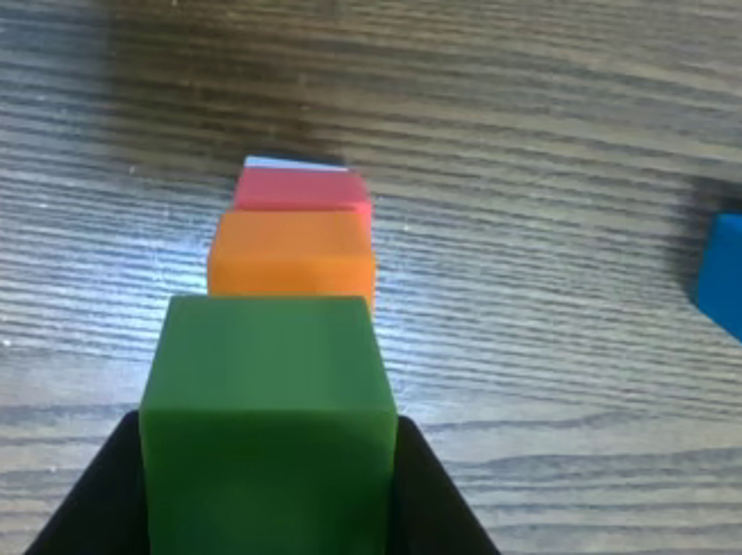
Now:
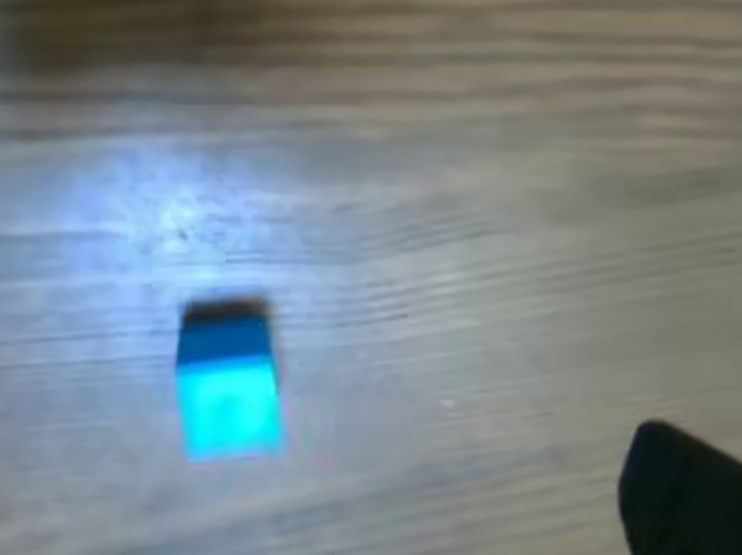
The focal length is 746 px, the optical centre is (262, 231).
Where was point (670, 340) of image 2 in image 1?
out of view
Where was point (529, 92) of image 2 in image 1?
out of view
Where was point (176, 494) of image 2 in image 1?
[613, 413]
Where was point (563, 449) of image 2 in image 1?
out of view
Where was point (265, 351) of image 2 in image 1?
out of view
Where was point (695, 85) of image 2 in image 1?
out of view
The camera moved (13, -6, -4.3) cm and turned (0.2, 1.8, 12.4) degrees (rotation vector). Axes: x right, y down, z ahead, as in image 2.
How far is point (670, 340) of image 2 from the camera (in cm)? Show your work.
Match in image 1: out of view, so can't triangulate
Depth by eye ≈ 25.0 cm
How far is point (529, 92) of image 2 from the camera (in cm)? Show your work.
Match in image 1: out of view, so can't triangulate
Depth by eye ≈ 22.2 cm
